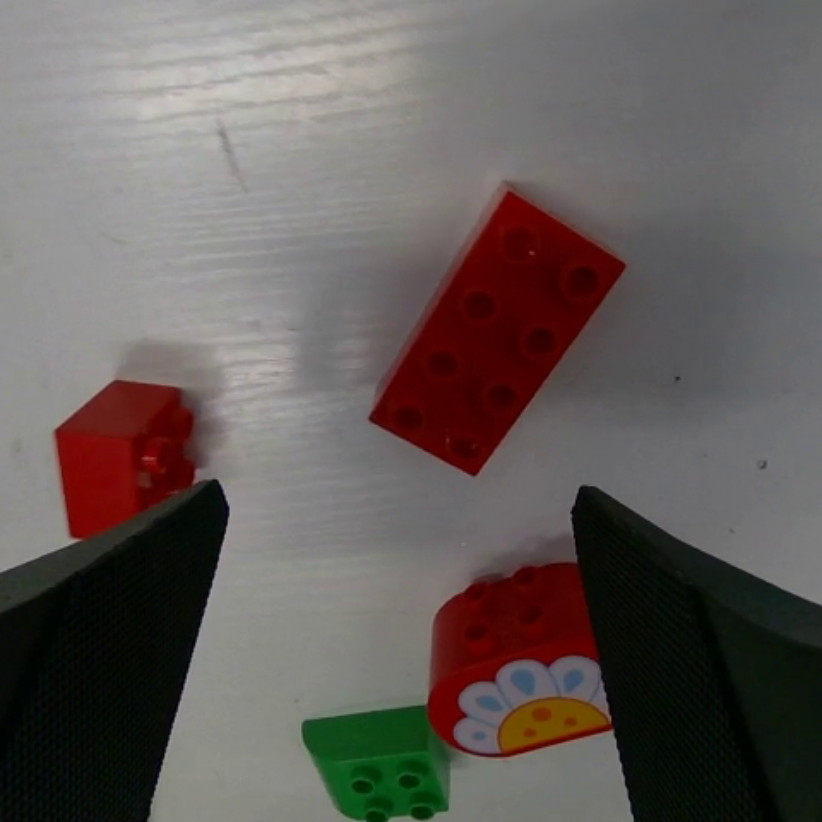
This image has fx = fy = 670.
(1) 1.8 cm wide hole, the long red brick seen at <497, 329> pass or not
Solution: No.
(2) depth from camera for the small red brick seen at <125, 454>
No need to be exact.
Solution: Roughly 16 cm.
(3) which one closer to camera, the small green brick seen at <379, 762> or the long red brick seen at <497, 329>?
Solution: The long red brick.
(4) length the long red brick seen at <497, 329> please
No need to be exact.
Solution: Roughly 6 cm.
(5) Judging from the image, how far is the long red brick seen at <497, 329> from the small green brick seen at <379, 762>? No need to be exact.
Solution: Roughly 15 cm.
